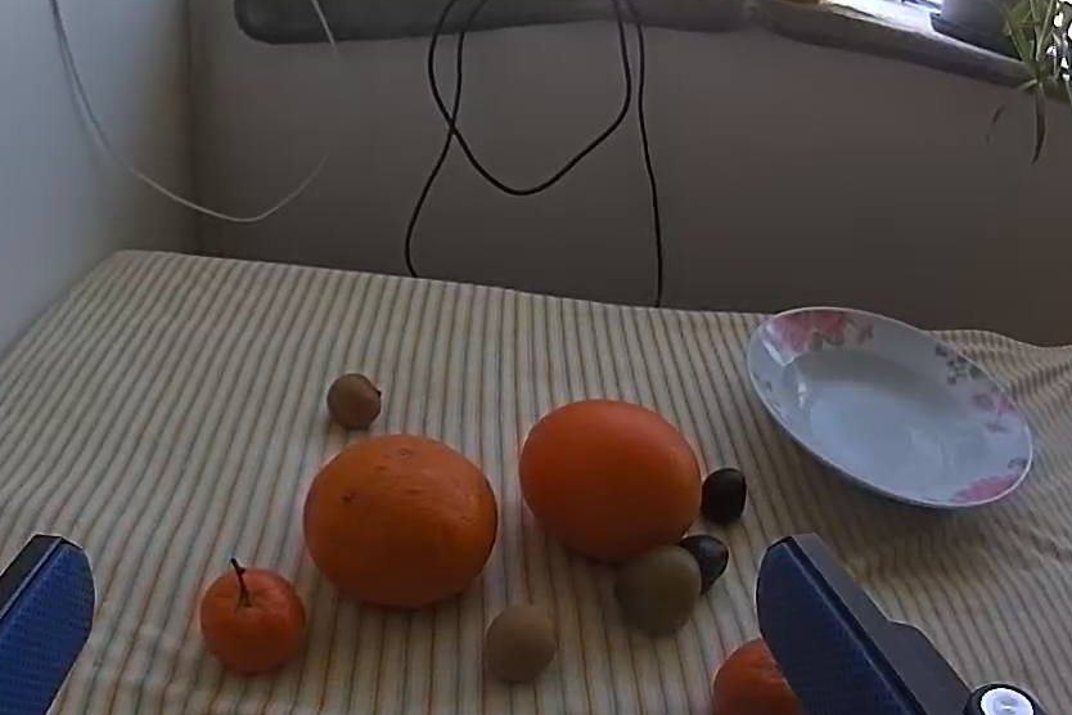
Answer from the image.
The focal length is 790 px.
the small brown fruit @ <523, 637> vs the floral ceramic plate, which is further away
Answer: floral ceramic plate
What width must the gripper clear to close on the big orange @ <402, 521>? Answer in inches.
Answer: 2.8
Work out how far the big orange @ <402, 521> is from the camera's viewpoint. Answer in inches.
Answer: 10.5
